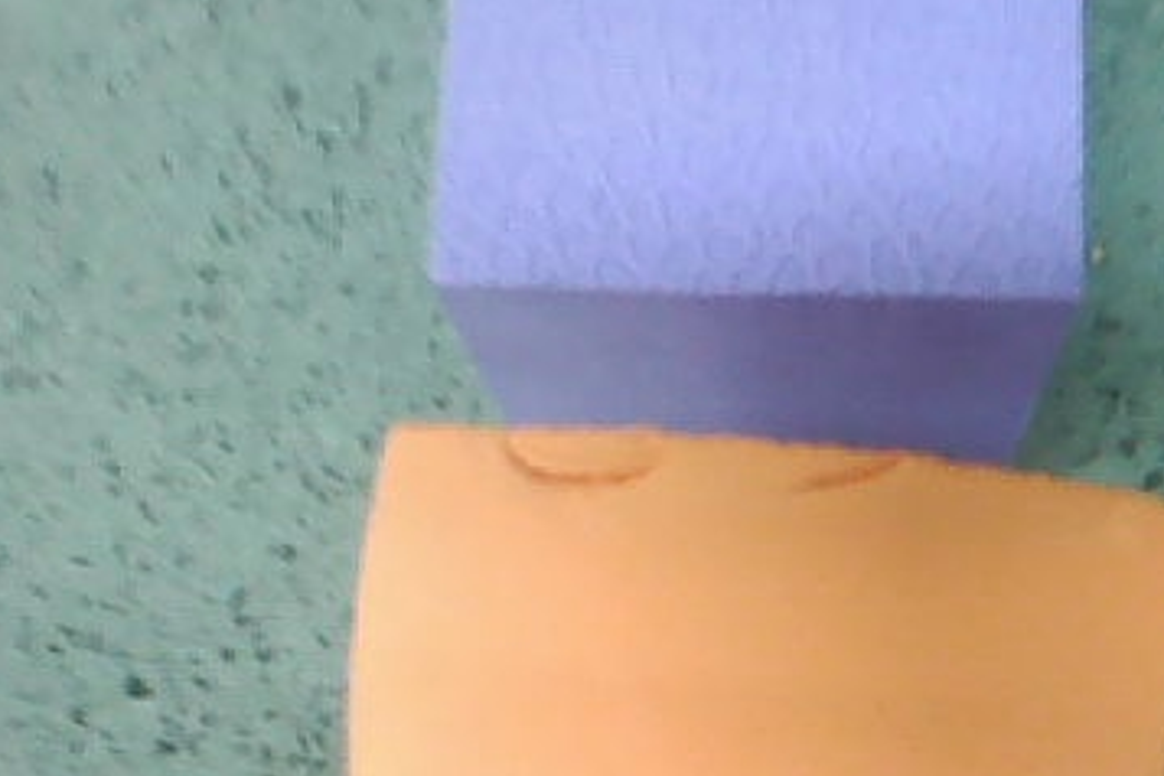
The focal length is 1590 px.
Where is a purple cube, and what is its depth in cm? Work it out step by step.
Location: (764, 164)
Opposite edges: (438, 190), (1084, 190)
Size in the image = 1084 − 438 = 646 px
Actual size ≈ 5.9 cm
Distance = focal length × actual size ÷ size in the image = 1590 × 5.9 ÷ 646 = 14.5 cm
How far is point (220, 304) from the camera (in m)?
0.21
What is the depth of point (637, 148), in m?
0.15
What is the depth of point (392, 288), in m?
0.21
